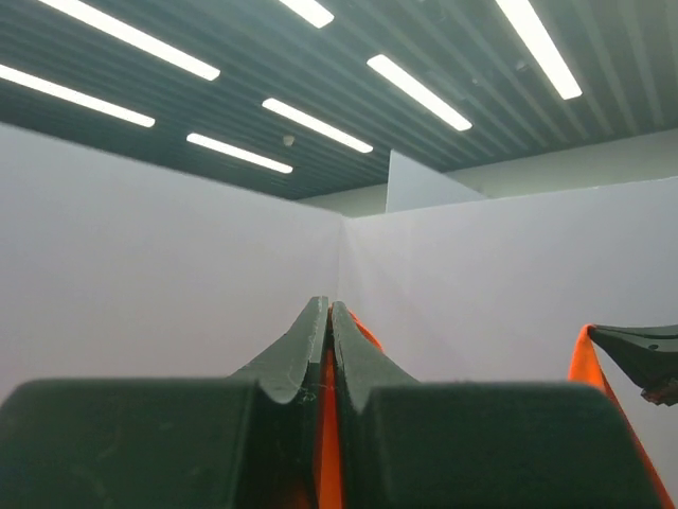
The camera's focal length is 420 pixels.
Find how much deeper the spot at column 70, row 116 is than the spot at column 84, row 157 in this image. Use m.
3.06 m
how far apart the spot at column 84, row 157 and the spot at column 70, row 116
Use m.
3.81 m
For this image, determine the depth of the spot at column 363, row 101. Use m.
3.64 m
